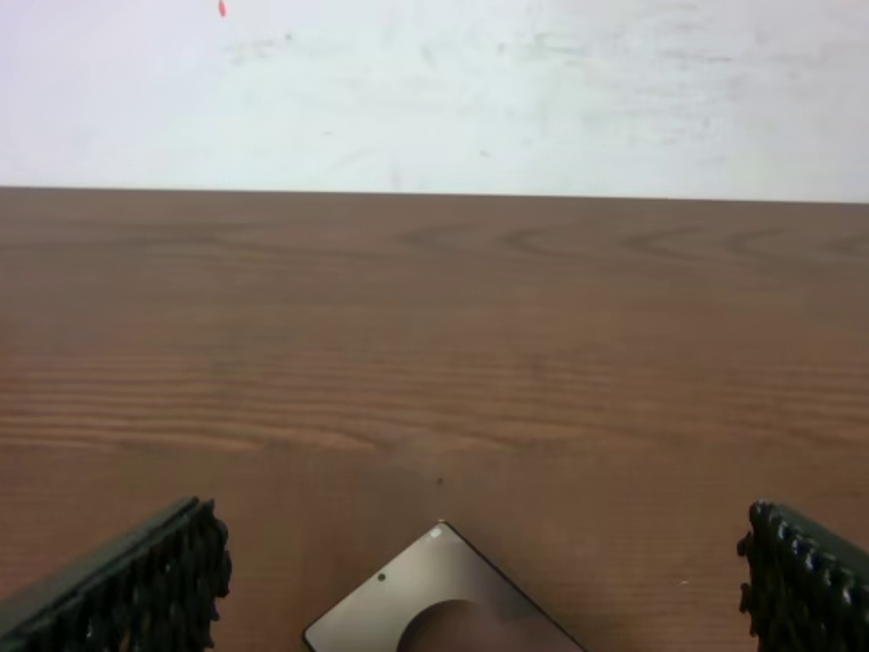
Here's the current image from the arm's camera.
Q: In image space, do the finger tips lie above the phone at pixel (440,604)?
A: yes
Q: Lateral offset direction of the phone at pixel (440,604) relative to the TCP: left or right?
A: left
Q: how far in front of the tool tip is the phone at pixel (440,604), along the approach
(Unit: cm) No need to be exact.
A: around 10 cm
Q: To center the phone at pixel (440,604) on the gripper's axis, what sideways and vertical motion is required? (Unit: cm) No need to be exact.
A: 2 cm left and 14 cm down
